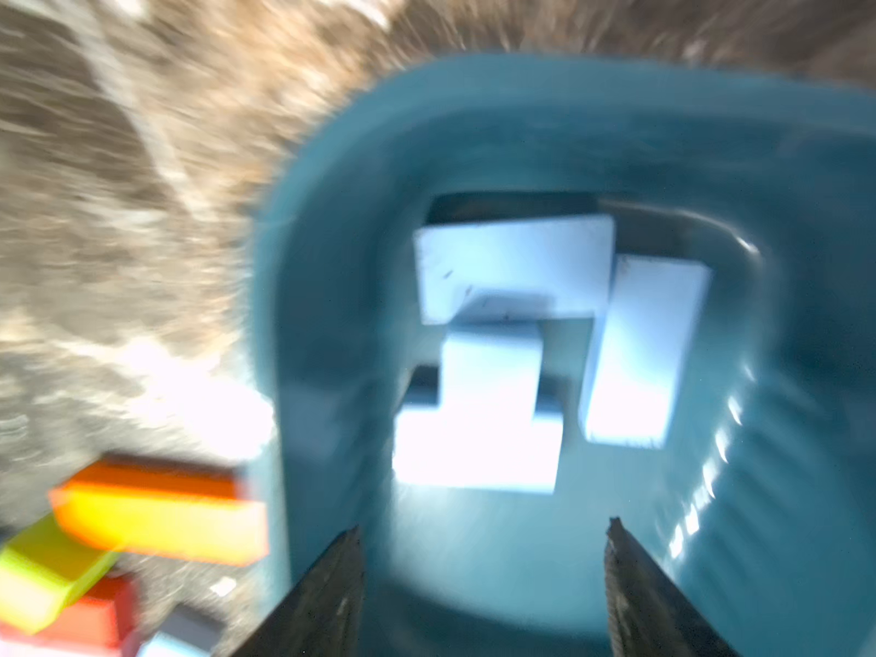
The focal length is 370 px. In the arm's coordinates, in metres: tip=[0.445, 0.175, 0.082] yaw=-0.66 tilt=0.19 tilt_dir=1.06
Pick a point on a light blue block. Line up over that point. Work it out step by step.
Light blue block: at (531, 268)
Going straight down, the gripper lands at: (482, 449)
Gap right in the image ~ 0.014 m
Gap up in the image ~ 0.063 m
Image right, in the arm's axes = (cos(yaw), sin(yaw)) = (cos(-0.66), sin(-0.66)) = (0.790, -0.613)
Image up, in the arm's axes = (-sin(yaw), cos(yaw)) = (0.613, 0.790)
Move = gap right * image right + gap up * image up = 0.014 * (0.790, -0.613) + 0.063 * (0.613, 0.790) = (0.050, 0.041) m
Target = tip + move = (0.445, 0.175) + (0.050, 0.041) = (0.495, 0.216) m
Length of the move = sqrt(0.050**2 + 0.041**2) = 0.065 m
Lined up to begin with (within 0.02 m)? 0.065 >= 0.02, so no
